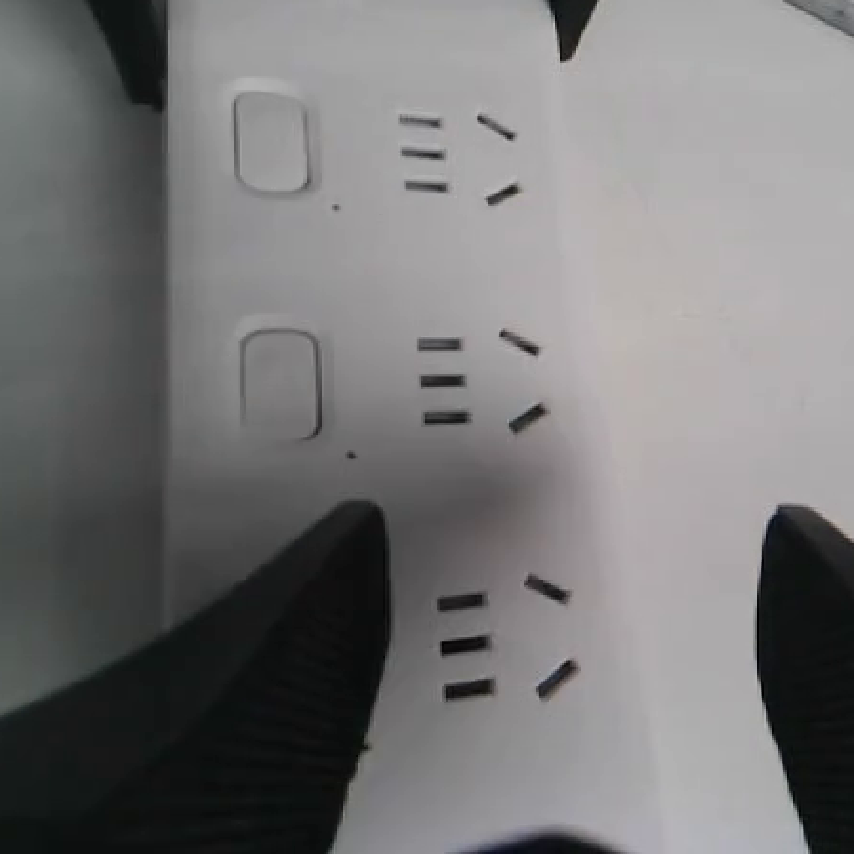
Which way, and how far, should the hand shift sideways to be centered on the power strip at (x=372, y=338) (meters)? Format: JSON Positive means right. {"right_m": -0.033}
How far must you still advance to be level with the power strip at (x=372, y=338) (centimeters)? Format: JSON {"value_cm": 4.6}
